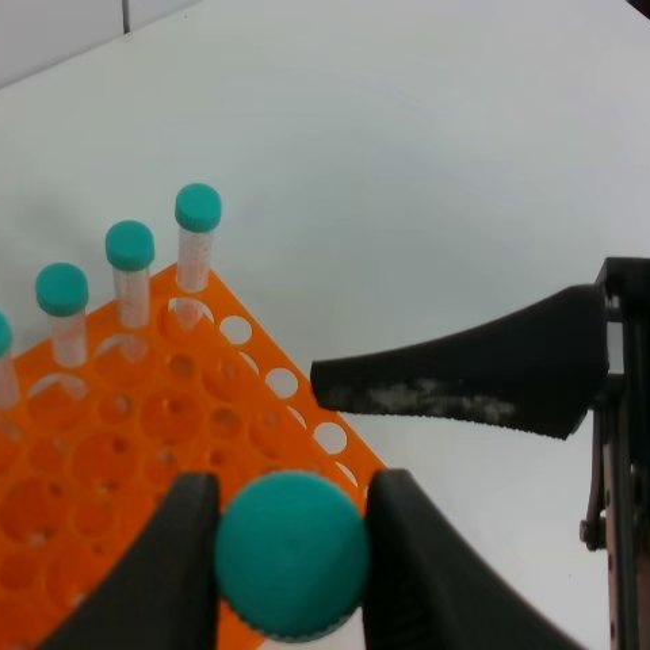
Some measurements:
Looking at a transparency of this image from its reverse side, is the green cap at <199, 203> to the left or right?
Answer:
Right.
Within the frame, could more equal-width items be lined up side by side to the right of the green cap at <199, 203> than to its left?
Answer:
Yes.
